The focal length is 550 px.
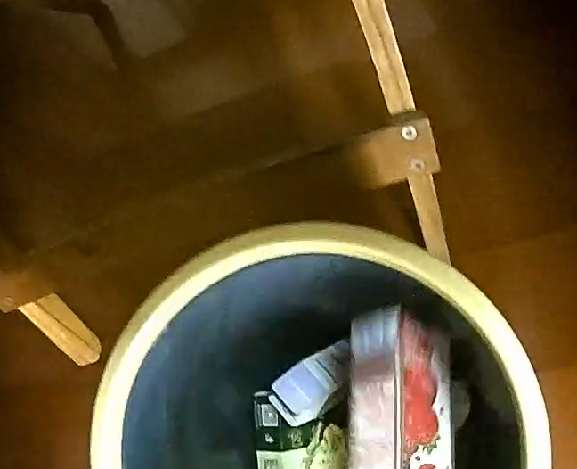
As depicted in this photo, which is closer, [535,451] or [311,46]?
[535,451]

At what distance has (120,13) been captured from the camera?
0.70 metres

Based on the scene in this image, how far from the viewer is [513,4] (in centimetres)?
53.1

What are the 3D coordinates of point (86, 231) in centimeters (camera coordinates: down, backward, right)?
(-0.7, -41.0, -15.6)

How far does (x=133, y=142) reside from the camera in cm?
63.0

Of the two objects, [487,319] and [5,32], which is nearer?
[487,319]

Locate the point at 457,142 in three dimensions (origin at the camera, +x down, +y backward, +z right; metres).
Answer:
(-0.093, -0.508, 0.160)

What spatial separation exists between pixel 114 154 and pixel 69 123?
100 mm

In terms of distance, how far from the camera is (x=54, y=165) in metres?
0.66

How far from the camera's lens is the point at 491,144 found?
49.9cm

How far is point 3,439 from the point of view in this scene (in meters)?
0.60

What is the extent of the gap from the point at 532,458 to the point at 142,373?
20.4 cm

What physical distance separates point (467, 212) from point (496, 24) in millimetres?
220

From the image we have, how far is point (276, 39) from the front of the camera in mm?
617

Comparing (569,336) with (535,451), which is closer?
(535,451)

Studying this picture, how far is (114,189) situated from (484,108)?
0.41 m

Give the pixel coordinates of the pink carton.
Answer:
(402, 425)

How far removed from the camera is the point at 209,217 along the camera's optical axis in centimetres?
40.4
